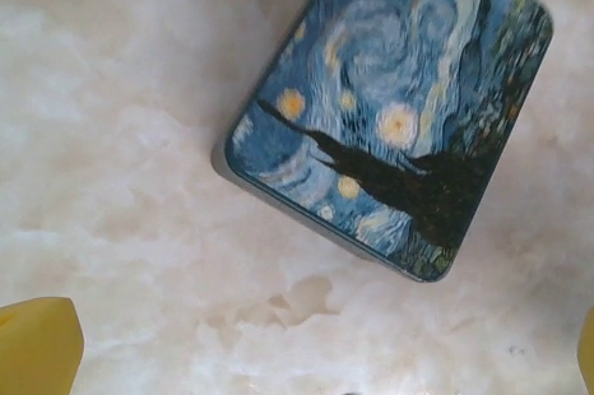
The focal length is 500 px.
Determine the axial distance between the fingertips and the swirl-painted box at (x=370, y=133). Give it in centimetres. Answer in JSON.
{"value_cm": 15.2}
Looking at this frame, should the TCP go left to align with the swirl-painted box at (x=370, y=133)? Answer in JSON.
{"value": false}
